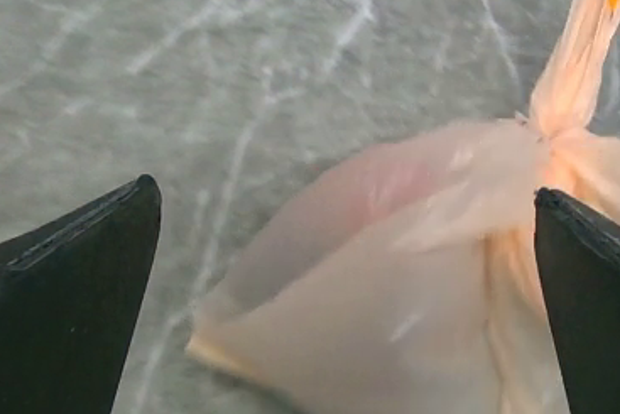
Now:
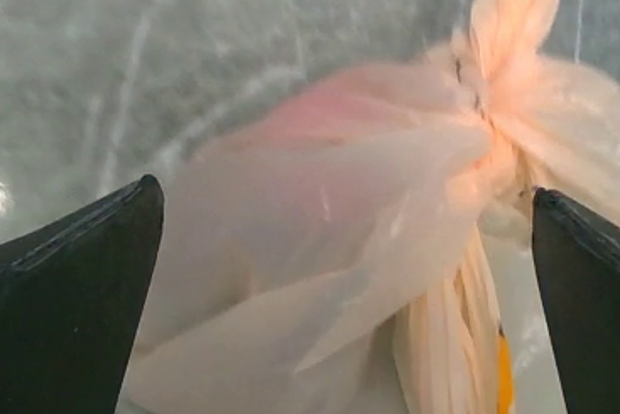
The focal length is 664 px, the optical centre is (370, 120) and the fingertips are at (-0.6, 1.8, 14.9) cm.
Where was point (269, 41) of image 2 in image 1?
[349, 151]
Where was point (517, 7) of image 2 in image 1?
[567, 95]
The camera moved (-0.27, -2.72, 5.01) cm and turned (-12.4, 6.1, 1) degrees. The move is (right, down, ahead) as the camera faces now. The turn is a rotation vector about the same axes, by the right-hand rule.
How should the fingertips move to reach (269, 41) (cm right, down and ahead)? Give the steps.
Same point in image 1: (349, 151)
Lens distortion: small
With the camera's turn undone = (349, 151) rotated by (12.4, -6.1, -1) degrees = (276, 7)
Shift in y = 7 - 41 = -34 px
Pixels from centre = 7 - 120 = -113 px
Depth = (focal length · move down - pixels from centre · move ahead) / shift = (664 · (-2.72) - (-113) · 5.01) / (-34) = (-1806.08 - (-566.13)) / (-34) = -1239.95 / (-34) = 36.5 cm
Right of the camera = (x - centre x) · depth / focal length = (269 - 370) · 36.5 / 664 = -5.6 cm
Down from the camera = (y - centre y) · depth / focal length = (41 - 120) · 36.5 / 664 = -4.3 cm
From the fingertips = (right, down, depth) - fingertips = (-5.6, -4.3, 36.5) - (-0.6, 1.8, 14.9) = (-5.0, -6.1, 21.6) cm
Would closing now pinch that exact spot? no
